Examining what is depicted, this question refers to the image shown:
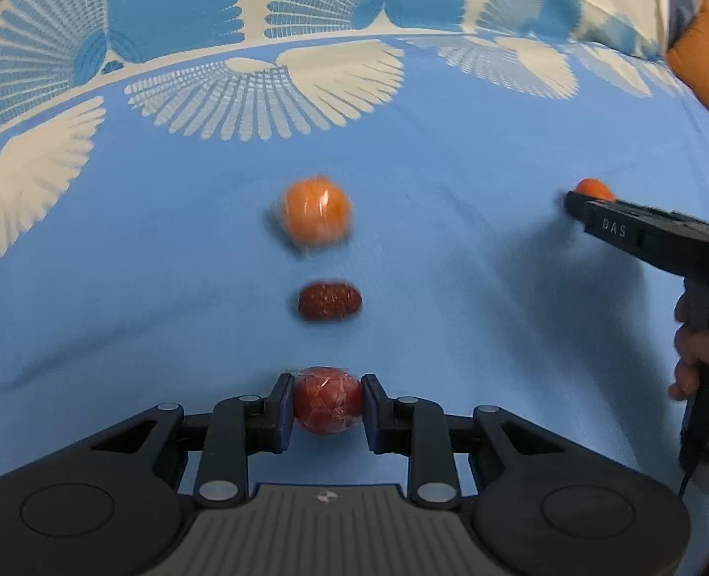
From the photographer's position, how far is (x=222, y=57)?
29.8 cm

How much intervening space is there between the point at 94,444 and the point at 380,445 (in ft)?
0.245

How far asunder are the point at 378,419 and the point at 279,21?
1.257 feet

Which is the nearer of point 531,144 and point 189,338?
point 189,338

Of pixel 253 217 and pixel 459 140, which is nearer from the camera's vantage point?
pixel 253 217

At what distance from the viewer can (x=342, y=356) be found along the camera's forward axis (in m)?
0.184

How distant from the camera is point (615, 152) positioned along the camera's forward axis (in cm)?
31.6

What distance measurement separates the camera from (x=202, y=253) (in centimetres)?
20.4

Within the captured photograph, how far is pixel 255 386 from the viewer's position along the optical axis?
172mm

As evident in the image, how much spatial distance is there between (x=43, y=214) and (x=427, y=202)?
285 millimetres

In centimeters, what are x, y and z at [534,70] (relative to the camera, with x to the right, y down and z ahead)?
(23.5, -27.8, 37.5)

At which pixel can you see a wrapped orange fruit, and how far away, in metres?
(315, 217), 0.190 metres

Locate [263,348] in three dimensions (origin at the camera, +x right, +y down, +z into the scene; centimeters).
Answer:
(-4.6, 3.0, 18.2)

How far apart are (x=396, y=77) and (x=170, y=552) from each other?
369 mm

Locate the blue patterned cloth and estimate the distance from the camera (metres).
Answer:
(142, 259), 0.197 metres

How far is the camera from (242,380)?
0.565ft

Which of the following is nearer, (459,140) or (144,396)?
(144,396)

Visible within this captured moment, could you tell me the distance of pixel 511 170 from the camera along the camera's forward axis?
0.876 ft

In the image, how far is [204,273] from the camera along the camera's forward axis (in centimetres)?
19.7

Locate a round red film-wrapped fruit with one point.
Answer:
(327,400)
